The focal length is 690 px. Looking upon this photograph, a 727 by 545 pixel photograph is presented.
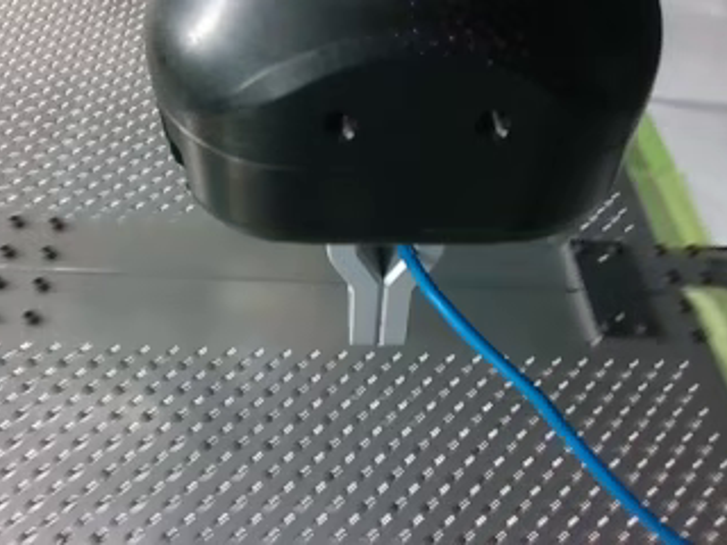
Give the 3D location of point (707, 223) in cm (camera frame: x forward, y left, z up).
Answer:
(63.7, -30.6, 4.3)

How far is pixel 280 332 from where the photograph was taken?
499 millimetres

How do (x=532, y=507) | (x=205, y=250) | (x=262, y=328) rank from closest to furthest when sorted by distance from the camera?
(x=532, y=507) → (x=262, y=328) → (x=205, y=250)

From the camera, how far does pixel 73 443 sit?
0.43 metres

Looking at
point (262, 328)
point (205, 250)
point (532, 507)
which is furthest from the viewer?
point (205, 250)

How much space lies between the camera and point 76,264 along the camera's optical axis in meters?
0.51

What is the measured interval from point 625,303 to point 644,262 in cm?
5.6

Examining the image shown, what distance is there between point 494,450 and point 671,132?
425 millimetres

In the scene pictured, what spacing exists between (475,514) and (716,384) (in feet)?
0.72

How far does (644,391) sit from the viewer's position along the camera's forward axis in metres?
0.51

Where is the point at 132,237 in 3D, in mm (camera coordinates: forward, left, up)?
(536, 181, 28)

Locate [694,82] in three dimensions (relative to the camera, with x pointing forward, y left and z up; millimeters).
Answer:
(786, -361, 207)

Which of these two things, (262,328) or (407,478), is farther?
(262,328)

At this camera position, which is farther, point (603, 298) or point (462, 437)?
point (603, 298)

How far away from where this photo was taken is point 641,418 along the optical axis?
49.6cm

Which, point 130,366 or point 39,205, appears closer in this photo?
point 130,366

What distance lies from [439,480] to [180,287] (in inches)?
9.19

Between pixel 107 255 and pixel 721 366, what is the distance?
47.3cm

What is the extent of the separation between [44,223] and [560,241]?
0.42 meters

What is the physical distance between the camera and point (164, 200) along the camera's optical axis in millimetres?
565

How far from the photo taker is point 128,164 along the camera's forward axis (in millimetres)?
587

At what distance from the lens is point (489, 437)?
18.63 inches

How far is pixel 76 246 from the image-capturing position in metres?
0.52
